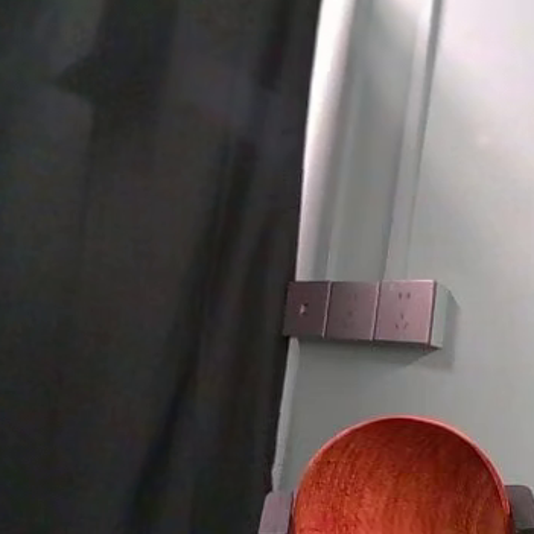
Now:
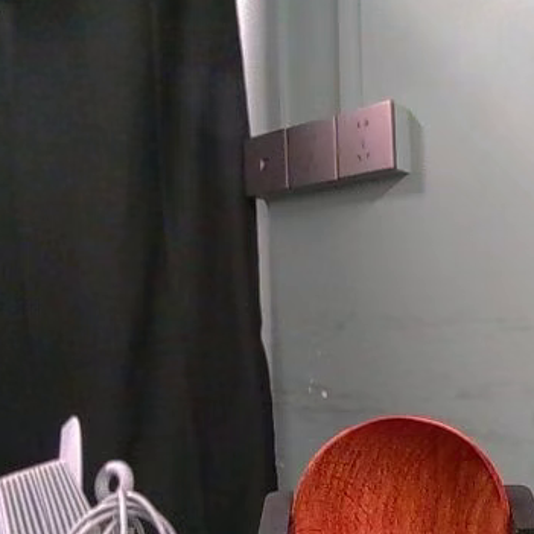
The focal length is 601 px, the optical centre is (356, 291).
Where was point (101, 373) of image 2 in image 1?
[110, 492]
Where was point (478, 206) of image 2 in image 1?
[503, 394]
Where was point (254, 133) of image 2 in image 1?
[299, 278]
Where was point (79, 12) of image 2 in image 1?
[163, 153]
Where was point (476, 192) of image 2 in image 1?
[504, 381]
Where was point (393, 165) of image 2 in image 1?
[427, 339]
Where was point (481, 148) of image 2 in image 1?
[513, 340]
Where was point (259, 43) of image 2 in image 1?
[318, 196]
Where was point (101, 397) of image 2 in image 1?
[105, 517]
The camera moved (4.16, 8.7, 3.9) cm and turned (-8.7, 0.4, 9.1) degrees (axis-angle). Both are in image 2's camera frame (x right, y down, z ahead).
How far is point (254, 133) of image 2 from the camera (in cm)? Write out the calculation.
Match in image 1: (299, 278)
Lens distortion: small
With the camera's turn undone = (299, 278) rotated by (8.7, -0.4, -9.1) degrees = (285, 196)
Shift in y = 196 - 133 = 63 px
Pixels from centre = 196 - 291 = -95 px
Depth = (focal length × move down - pixels from centre × move ahead) / shift = (601 × 8.7 - (-95) × 3.9) / 63 = (5228.7 - (-370.5)) / 63 = 5599.2 / 63 = 88.9 cm
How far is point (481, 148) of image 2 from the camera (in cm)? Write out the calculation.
Match in image 1: (513, 340)
Lens distortion: small
With the camera's turn undone = (513, 340) rotated by (8.7, -0.4, -9.1) degrees = (507, 224)
Shift in y = 224 - 148 = 76 px
Pixels from centre = 224 - 291 = -67 px
Depth = (focal length × move down - pixels from centre × move ahead) / shift = (601 × 8.7 - (-67) × 3.9) / 76 = (5228.7 - (-261.3)) / 76 = 5490 / 76 = 72.2 cm
